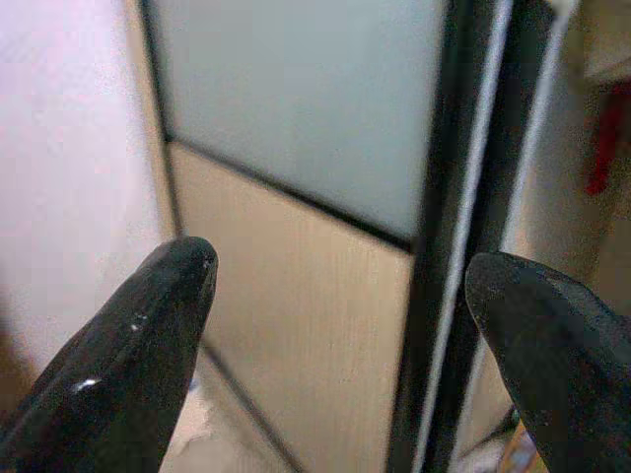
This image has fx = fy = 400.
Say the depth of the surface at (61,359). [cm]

6.0cm

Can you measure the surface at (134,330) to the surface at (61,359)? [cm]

1.1cm

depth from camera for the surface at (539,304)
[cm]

7.3cm

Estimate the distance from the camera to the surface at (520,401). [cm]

8.0cm

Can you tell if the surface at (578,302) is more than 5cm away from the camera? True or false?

true

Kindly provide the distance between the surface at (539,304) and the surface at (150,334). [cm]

6.8cm

